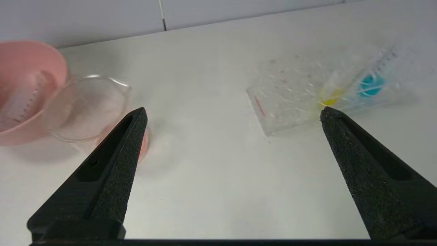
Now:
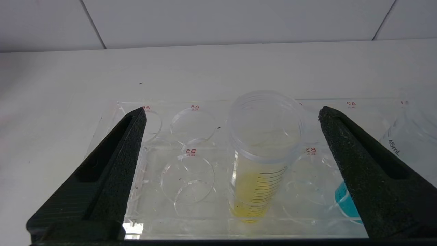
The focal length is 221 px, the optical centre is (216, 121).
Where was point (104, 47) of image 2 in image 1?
[165, 29]
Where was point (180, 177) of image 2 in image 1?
[277, 103]
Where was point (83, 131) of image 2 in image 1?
[198, 91]
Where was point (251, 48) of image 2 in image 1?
[274, 17]
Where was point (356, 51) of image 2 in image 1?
[339, 11]
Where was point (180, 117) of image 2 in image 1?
[255, 71]
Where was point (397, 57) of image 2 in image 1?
[362, 12]
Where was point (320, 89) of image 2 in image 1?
[327, 40]
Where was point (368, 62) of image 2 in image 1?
[347, 18]
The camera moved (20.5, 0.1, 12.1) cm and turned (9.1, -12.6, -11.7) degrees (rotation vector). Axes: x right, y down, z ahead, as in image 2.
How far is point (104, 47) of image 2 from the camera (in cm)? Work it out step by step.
Match in image 1: (165, 29)
Lens distortion: small
With the camera's turn undone = (165, 29) rotated by (-9.1, 12.6, 11.7) degrees = (230, 66)
Parallax in x = 230 - 104 = 126 px
Pixels from centre = 230 - 216 = 14 px
Depth = (focal length * move right - pixels from centre * move ahead) / parallax = (221 * 20.5 - 14 * 12.1) / 126 = (4530.5 - 169.4) / 126 = 4361.1 / 126 = 34.6 cm
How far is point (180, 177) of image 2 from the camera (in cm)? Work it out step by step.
Match in image 1: (277, 103)
Lens distortion: small
With the camera's turn undone = (277, 103) rotated by (-9.1, 12.6, 11.7) degrees = (333, 157)
Parallax in x = 333 - 180 = 153 px
Pixels from centre = 333 - 216 = 117 px
Depth = (focal length * move right - pixels from centre * move ahead) / parallax = (221 * 20.5 - 117 * 12.1) / 153 = (4530.5 - 1415.7) / 153 = 3114.8 / 153 = 20.4 cm
